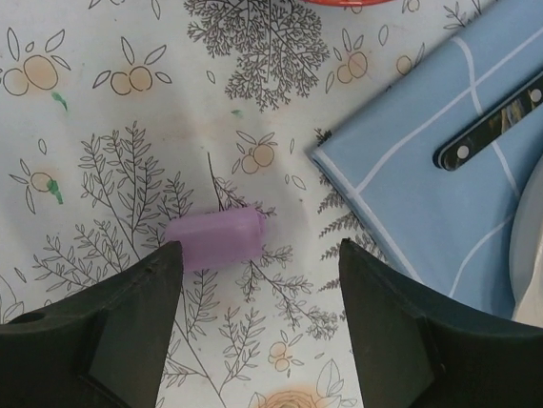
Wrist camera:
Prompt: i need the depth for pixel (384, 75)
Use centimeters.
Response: 17.5 cm

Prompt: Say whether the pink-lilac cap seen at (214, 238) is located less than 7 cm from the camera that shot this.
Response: No

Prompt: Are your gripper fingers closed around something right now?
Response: No, the gripper fingers are open with nothing held between them.

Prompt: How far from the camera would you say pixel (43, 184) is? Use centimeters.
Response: 15.0 cm

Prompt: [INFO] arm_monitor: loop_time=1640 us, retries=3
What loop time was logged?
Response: 1640 us

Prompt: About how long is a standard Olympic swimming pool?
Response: An Olympic swimming pool is 50 metres long.

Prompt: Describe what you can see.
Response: Two dark gripper fingers are over a plant-patterned tablecloth with a small pinkish-purple object, next to a folded blue cloth with a dark handle on it and parts of some dishes at the edges.

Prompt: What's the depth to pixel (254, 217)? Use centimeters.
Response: 16.2 cm

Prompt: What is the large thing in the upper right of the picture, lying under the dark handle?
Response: A blue cloth with white lines

